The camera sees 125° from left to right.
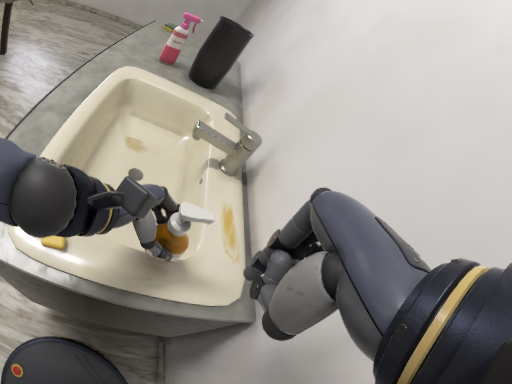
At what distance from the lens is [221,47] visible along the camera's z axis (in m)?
0.741

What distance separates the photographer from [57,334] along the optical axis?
0.623 m

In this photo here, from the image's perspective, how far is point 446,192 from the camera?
22.2 cm

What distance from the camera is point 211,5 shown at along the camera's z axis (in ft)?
8.275

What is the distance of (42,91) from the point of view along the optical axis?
3.837 ft

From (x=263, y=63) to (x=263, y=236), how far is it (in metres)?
0.829

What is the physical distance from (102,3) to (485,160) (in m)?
4.242

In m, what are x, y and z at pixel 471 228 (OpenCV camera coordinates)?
(0.243, 0.041, 0.182)

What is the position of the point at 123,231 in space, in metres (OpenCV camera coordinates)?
(-0.321, 0.096, 0.499)

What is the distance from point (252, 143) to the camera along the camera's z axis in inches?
22.45

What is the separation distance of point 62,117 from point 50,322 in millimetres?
905

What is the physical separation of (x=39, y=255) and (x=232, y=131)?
0.681 meters

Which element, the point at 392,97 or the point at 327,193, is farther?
the point at 392,97

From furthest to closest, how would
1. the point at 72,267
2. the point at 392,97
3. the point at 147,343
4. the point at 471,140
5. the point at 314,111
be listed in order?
the point at 147,343
the point at 314,111
the point at 392,97
the point at 72,267
the point at 471,140

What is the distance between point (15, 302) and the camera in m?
0.555

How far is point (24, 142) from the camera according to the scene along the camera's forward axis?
315mm

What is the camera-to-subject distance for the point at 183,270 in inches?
16.07

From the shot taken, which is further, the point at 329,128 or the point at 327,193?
the point at 329,128

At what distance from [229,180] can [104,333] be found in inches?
36.61

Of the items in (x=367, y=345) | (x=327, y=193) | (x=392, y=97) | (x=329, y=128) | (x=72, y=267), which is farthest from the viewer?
(x=329, y=128)

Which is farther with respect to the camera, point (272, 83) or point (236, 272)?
point (272, 83)

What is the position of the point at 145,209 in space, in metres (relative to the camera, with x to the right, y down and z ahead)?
(-0.083, 0.013, 0.162)

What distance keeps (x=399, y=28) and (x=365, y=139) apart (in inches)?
11.07
